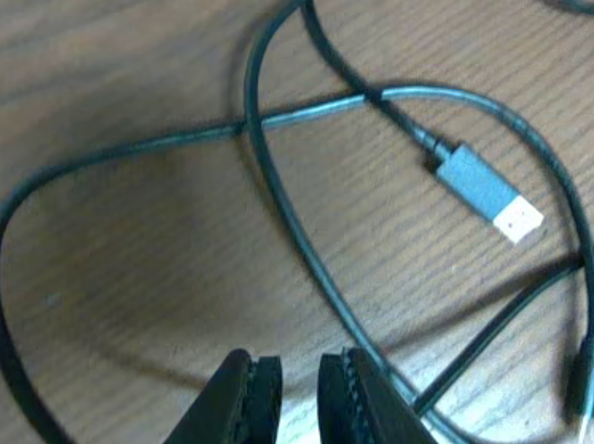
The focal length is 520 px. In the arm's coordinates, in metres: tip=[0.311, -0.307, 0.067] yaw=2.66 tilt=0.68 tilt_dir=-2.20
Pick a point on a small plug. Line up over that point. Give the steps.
Small plug: pixel (585, 374)
Going straight down, the gripper lands at: (292, 381)
Gap right in the image ≈ 0.108 m
Gap up in the image ≈ -0.008 m
Image right, in the arm's axes = (cos(yaw), sin(yaw)) = (cos(2.66), sin(2.66)) = (-0.886, 0.463)
Image up, in the arm's axes = (-sin(yaw), cos(yaw)) = (-0.463, -0.886)
Move = gap right × image right + gap up × image up = 0.108 × (-0.886, 0.463) + (-0.008) × (-0.463, -0.886) = (-0.092, 0.057) m
Goal = tip + move = (0.311, -0.307) + (-0.092, 0.057) = (0.219, -0.250) m
Length of the move = √((-0.092)² + 0.057²) = 0.108 m
Lined up already (within 0.02 m)? 0.108 ≥ 0.02, so no
